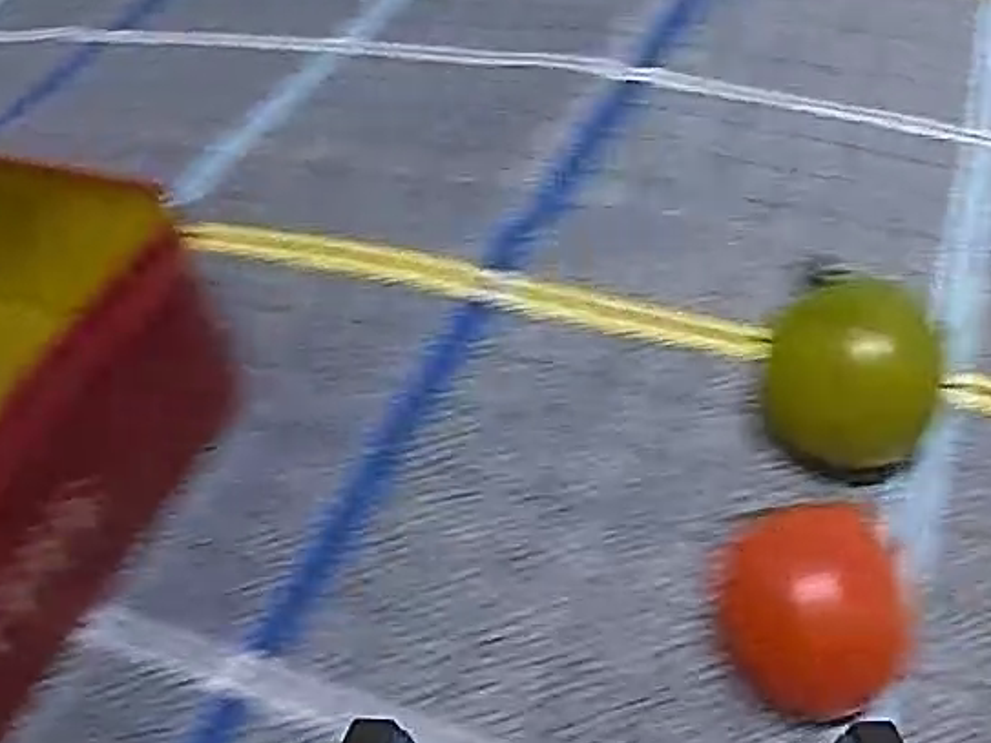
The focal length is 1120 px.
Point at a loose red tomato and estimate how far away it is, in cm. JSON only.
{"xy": [811, 606], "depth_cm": 16.7}
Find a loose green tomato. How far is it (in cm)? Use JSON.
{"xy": [851, 369], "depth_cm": 19.8}
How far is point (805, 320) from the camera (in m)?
0.204
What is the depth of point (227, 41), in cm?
35.7
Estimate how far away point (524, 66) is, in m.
0.330
